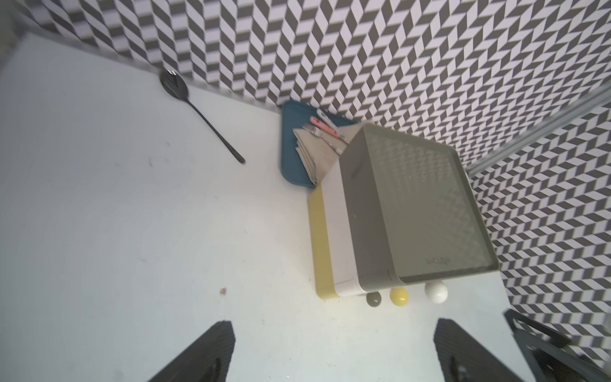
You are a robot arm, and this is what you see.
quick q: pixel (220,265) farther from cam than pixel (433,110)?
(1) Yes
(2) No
(2) No

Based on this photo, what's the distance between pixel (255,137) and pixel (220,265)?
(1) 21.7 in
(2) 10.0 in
(2) 10.0 in

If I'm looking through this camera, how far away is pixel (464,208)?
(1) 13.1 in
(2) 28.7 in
(1) 13.1 in

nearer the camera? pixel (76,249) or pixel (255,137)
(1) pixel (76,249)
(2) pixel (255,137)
(1) pixel (76,249)

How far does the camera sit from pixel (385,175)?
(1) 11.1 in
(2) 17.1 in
(1) 11.1 in

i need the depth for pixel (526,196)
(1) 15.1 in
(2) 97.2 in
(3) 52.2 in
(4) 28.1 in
(4) 28.1 in

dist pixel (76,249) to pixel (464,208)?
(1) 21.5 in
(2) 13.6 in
(1) 21.5 in

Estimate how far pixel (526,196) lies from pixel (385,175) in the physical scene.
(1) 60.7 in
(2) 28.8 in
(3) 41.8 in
(2) 28.8 in

